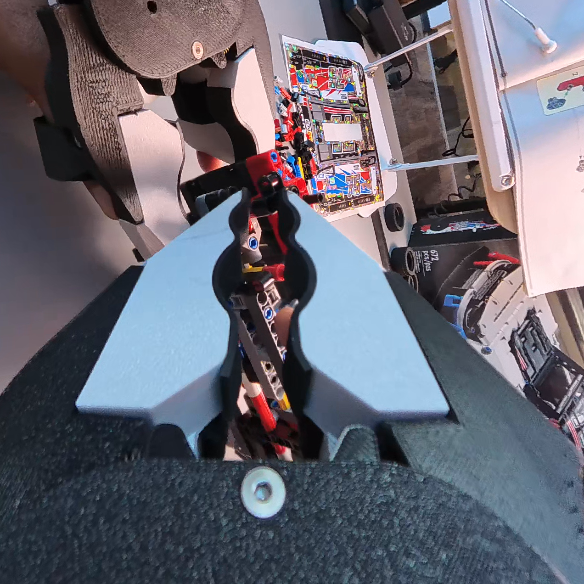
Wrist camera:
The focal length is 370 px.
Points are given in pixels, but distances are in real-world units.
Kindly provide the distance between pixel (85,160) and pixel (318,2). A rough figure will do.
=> Approx. 45 cm
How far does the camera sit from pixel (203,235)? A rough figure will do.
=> Approx. 10 cm
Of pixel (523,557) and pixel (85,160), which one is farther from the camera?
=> Pixel (85,160)
